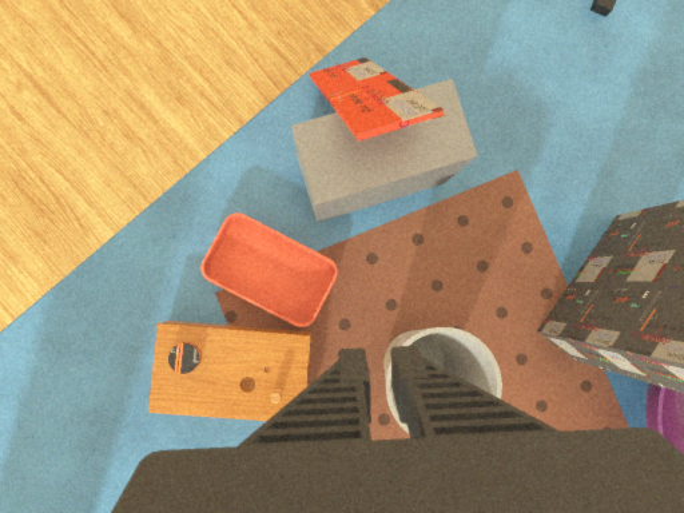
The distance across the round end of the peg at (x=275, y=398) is 0.007 m.
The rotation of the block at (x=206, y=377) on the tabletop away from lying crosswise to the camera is 5 deg.
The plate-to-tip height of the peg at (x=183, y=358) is 0.008 m.
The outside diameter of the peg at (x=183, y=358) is 0.021 m.
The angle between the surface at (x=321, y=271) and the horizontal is 0 deg.
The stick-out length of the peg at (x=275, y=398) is 0.014 m.
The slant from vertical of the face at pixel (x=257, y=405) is 90 deg.
